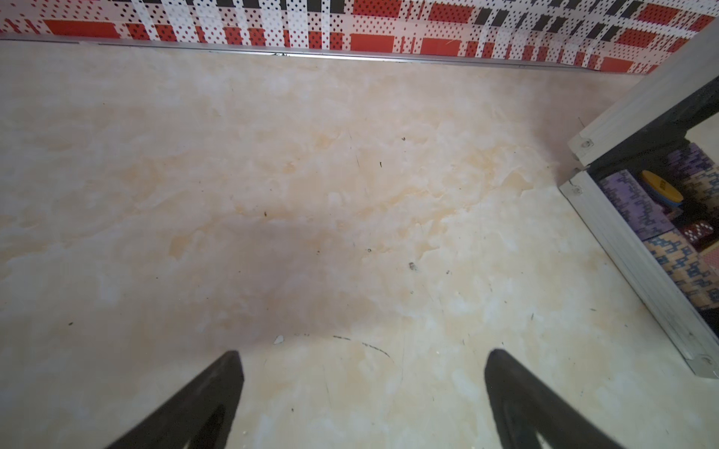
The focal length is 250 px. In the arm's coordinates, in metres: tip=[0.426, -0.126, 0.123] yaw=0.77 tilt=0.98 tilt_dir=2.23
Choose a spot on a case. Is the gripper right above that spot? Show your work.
Case: at (639, 272)
Where the gripper would land: (337, 366)
Gap right in the image ≈ 0.301 m
Gap up in the image ≈ 0.077 m
Image right, in the arm's axes = (cos(yaw), sin(yaw)) = (cos(0.77), sin(0.77)) = (0.718, 0.696)
Image up, in the arm's axes = (-sin(yaw), cos(yaw)) = (-0.696, 0.718)
Move = gap right × image right + gap up × image up = 0.301 × (0.718, 0.696) + 0.077 × (-0.696, 0.718) = (0.163, 0.265) m
Goal = tip + move = (0.426, -0.126) + (0.163, 0.265) = (0.589, 0.139) m
Distance to move = √(0.163² + 0.265²) = 0.311 m
Lined up (within 0.02 m)? 0.311 ≥ 0.02, so no
